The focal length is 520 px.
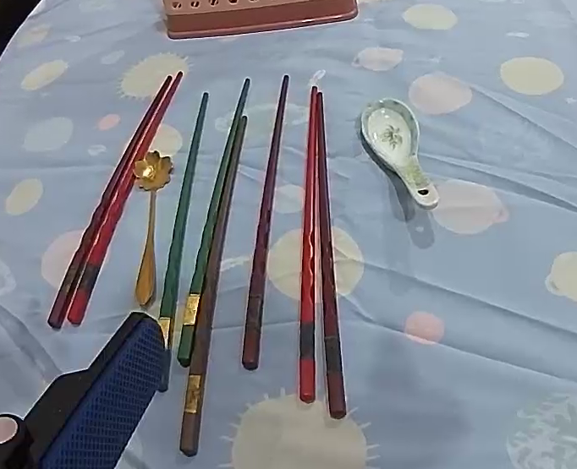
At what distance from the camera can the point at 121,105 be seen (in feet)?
1.360

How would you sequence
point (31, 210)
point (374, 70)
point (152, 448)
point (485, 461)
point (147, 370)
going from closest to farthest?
1. point (147, 370)
2. point (485, 461)
3. point (152, 448)
4. point (31, 210)
5. point (374, 70)

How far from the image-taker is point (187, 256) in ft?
1.003

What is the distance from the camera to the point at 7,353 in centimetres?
27.7

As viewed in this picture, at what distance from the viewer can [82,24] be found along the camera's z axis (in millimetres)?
536

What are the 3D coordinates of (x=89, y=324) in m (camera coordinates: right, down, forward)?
(-0.115, 0.053, 0.284)

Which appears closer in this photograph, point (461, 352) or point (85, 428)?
point (85, 428)

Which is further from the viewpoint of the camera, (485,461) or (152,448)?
(152,448)

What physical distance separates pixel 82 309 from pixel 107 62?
10.95 inches

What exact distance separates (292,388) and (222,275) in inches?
3.13

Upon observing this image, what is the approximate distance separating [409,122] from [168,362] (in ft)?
0.717

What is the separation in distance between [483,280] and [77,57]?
44.0 cm

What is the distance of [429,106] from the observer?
1.177 ft

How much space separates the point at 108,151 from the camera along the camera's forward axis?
0.377 meters

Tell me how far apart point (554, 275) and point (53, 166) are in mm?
354

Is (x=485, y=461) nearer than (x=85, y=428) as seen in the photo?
No

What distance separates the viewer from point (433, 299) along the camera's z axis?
0.263 meters

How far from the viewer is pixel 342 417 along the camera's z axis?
23.2 cm

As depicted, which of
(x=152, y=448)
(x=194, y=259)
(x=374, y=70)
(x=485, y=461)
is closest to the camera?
(x=485, y=461)

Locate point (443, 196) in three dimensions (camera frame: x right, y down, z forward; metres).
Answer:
(0.093, -0.022, 0.305)

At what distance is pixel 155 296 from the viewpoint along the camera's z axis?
291mm

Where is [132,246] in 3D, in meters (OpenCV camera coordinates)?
(-0.097, 0.009, 0.317)

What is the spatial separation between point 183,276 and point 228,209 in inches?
2.06
